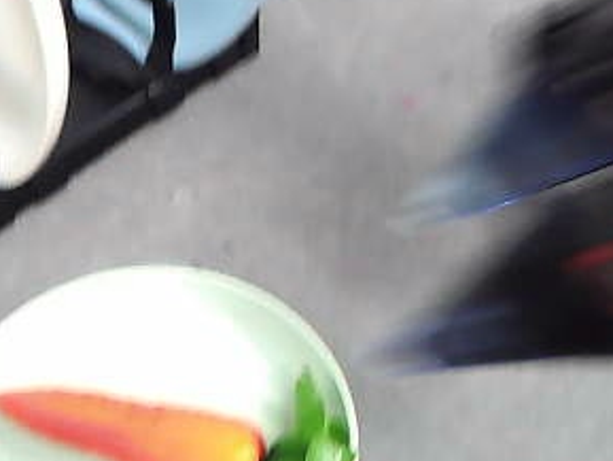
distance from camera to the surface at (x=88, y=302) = 0.490 m
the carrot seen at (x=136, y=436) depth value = 0.439 m
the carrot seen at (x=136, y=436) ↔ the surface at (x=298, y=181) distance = 0.203 m
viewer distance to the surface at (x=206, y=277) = 0.498 m
